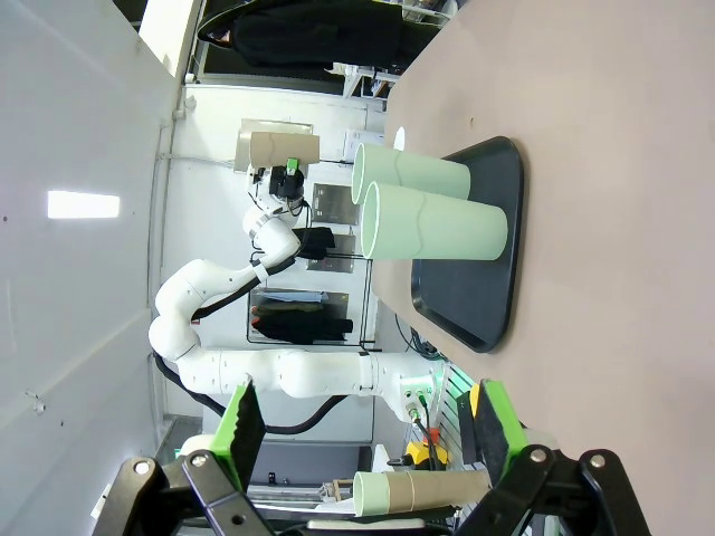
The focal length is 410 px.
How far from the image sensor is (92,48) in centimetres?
199.5

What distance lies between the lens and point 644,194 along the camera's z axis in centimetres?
24.7

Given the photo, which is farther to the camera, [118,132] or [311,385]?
[118,132]

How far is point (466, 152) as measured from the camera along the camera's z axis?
541mm

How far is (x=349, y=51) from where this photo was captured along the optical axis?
2.141 m

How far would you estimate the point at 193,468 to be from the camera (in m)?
0.096

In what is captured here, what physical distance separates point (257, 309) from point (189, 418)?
165.6 centimetres

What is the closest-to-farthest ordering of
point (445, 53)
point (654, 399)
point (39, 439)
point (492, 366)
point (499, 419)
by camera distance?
point (499, 419), point (654, 399), point (492, 366), point (445, 53), point (39, 439)

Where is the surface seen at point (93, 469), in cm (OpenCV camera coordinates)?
(-210.9, 149.9, 241.3)

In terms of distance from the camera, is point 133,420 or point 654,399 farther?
point 133,420

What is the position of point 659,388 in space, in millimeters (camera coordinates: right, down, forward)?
(204, 76, 220)

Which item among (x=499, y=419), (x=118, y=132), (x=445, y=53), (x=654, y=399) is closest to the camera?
(x=499, y=419)

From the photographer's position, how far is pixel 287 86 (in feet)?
13.877

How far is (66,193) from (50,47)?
975mm

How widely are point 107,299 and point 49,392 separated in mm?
1080

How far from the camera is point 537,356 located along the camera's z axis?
37.6 centimetres

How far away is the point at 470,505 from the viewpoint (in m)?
0.674

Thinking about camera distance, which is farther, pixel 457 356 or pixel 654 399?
pixel 457 356

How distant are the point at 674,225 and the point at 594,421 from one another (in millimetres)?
167

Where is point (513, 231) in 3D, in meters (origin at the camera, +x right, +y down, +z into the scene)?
(0.162, -0.050, 0.419)

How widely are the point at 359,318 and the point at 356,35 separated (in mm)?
2891

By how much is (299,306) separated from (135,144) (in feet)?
7.315

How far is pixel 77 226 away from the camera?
2.313 m
